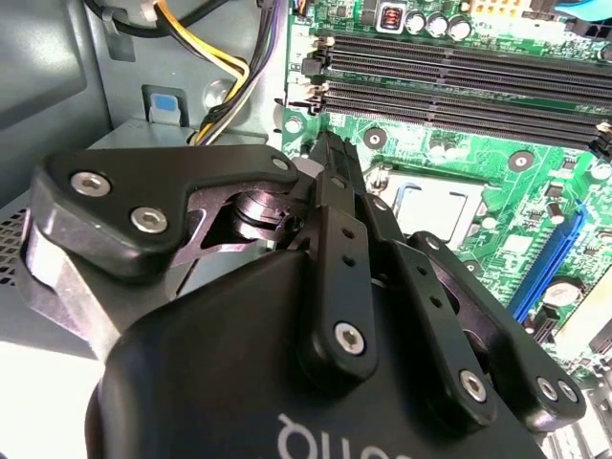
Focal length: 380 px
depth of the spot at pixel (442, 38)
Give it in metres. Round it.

0.16 m

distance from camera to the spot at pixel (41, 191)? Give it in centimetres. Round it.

7 cm

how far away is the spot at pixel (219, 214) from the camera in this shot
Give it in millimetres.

119 mm

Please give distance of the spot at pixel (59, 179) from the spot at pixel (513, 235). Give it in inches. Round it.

9 in

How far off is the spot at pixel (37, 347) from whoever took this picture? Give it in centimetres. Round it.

10 cm

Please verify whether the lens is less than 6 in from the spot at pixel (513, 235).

no

